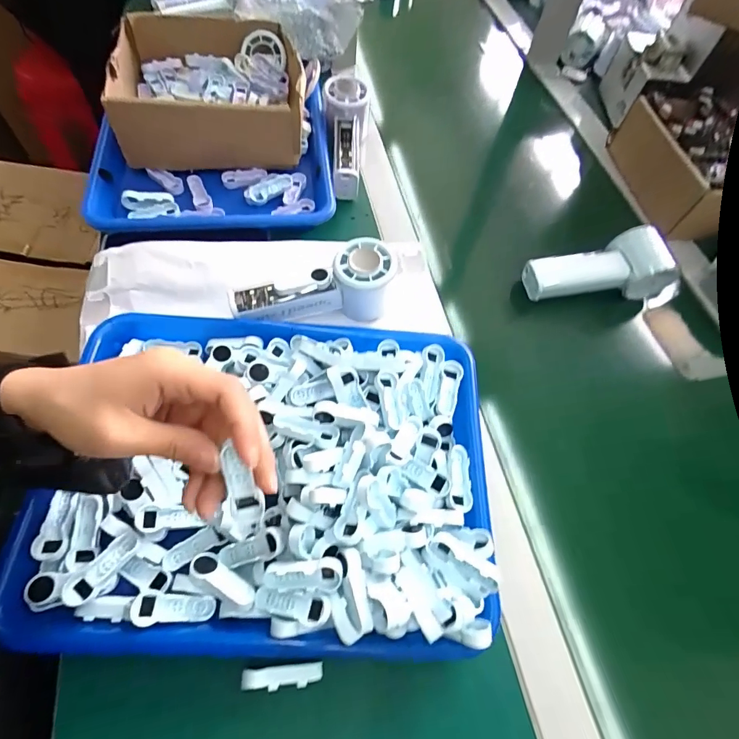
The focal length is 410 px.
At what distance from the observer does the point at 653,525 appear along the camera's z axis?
2.411ft

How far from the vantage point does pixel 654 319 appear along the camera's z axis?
0.539 m

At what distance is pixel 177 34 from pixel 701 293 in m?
0.712

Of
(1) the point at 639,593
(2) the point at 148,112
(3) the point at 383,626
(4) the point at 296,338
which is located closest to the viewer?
(3) the point at 383,626

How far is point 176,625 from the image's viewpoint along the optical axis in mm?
267

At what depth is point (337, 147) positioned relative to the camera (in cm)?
49.7

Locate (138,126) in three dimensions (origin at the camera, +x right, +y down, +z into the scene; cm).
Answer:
(-24.1, -25.3, 43.1)

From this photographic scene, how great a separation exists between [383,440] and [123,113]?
1.387 feet

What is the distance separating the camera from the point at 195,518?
0.990 feet

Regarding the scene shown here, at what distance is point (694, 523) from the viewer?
0.709m

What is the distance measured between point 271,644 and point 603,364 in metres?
0.723

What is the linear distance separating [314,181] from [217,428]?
0.357 metres

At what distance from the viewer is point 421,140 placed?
1.356m

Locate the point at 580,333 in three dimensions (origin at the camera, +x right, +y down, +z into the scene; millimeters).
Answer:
(385, -66, 755)

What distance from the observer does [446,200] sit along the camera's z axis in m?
1.435

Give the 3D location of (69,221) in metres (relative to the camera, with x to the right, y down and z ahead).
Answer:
(-0.526, -0.260, 0.726)

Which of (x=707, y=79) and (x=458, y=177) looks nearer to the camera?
(x=707, y=79)

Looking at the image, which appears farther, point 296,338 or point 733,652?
point 733,652

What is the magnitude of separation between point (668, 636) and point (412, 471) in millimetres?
662

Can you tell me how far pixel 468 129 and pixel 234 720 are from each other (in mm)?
1478

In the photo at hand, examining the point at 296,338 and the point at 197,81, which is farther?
the point at 197,81

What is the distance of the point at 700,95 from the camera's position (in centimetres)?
54.1

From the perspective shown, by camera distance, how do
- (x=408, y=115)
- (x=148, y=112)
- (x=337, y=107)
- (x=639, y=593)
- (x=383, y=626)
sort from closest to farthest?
(x=383, y=626)
(x=148, y=112)
(x=337, y=107)
(x=639, y=593)
(x=408, y=115)
